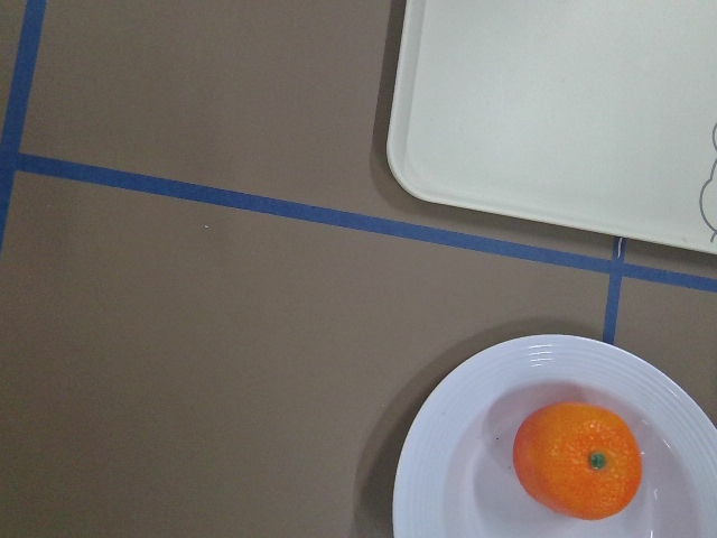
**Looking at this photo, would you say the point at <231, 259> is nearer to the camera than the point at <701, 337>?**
Yep.

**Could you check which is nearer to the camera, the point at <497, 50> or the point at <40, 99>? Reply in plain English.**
Between the point at <497, 50> and the point at <40, 99>, the one closer to the camera is the point at <40, 99>.

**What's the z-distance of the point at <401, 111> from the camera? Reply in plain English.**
By my estimate, the point at <401, 111> is 33.3 centimeters from the camera.

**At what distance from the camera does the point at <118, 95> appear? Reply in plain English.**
The distance from the camera to the point at <118, 95> is 30.3 centimeters.

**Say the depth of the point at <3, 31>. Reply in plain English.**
In camera coordinates, the point at <3, 31> has a depth of 29.1 centimeters.

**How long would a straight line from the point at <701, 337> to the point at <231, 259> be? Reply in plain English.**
Straight-line distance, the point at <701, 337> to the point at <231, 259>: 34.8 centimeters.

